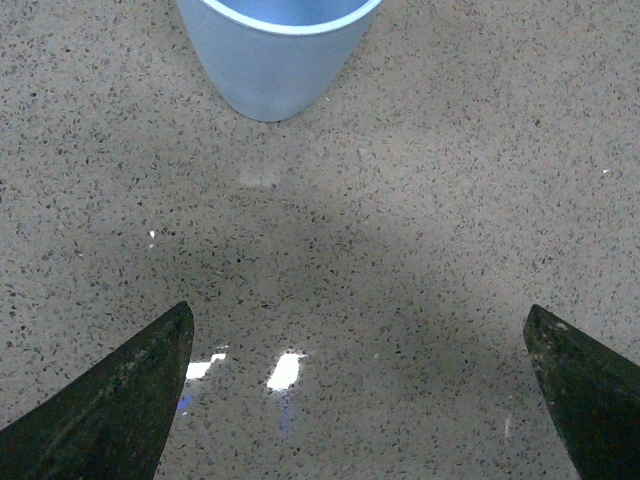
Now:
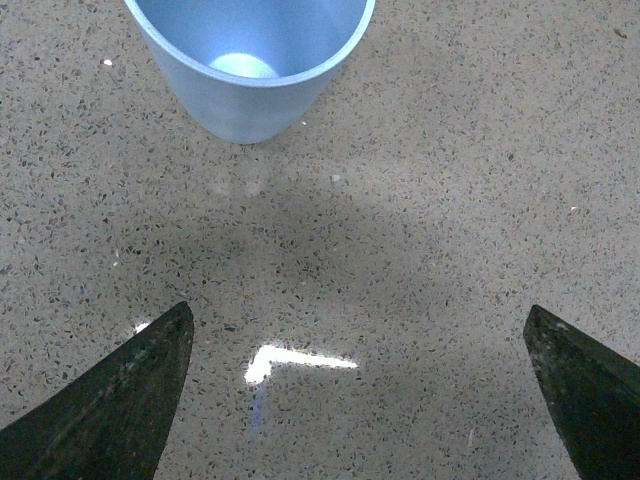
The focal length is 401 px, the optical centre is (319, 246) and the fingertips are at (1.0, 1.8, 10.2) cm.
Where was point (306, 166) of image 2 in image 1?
[333, 141]
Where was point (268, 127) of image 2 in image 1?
[295, 93]
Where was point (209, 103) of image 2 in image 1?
[235, 63]
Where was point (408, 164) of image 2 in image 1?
[434, 134]
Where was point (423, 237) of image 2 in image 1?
[454, 207]
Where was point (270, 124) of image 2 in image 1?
[301, 90]
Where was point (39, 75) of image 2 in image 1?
[70, 66]
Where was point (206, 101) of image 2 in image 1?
[232, 61]
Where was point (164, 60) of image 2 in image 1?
[193, 13]
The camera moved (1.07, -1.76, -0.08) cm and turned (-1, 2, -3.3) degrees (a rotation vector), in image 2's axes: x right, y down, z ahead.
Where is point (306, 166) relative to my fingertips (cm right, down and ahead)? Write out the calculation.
In image 1: (333, 141)
Lens distortion: small
With the camera's turn undone = (333, 141) rotated by (1, -2, 3.3) degrees = (325, 134)
Parallax in y = 134 - 166 = -32 px
Pixels from centre = 134 - 246 = -112 px
Depth = (focal length * move down - pixels from centre * move ahead) / parallax = (401 * (-1.76) - (-112) * (-0.08)) / (-32) = (-705.76 - 8.96) / (-32) = -714.72 / (-32) = 22.3 cm
Right of the camera = (x - centre x) * depth / focal length = (306 - 319) * 22.3 / 401 = -0.7 cm
Down from the camera = (y - centre y) * depth / focal length = (166 - 246) * 22.3 / 401 = -4.4 cm
Offset = (right, down, depth) - fingertips = (-0.7, -4.4, 22.3) - (1.0, 1.8, 10.2) = (-1.7, -6.2, 12.1) cm
Is that point where the fingertips would close? no
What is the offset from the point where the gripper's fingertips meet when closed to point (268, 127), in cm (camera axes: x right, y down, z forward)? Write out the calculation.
In image 1: (295, 93)
Lens distortion: small
With the camera's turn undone = (295, 93) rotated by (1, -2, 3.3) degrees = (290, 83)
Parallax in y = 83 - 127 = -44 px
Pixels from centre = 83 - 246 = -163 px
Depth = (focal length * move down - pixels from centre * move ahead) / parallax = (401 * (-1.76) - (-163) * (-0.08)) / (-44) = (-705.76 - 13.04) / (-44) = -718.8 / (-44) = 16.3 cm
Right of the camera = (x - centre x) * depth / focal length = (268 - 319) * 16.3 / 401 = -2.1 cm
Down from the camera = (y - centre y) * depth / focal length = (127 - 246) * 16.3 / 401 = -4.8 cm
Offset = (right, down, depth) - fingertips = (-2.1, -4.8, 16.3) - (1.0, 1.8, 10.2) = (-3.1, -6.6, 6.1) cm
Is that point where the fingertips would close? no
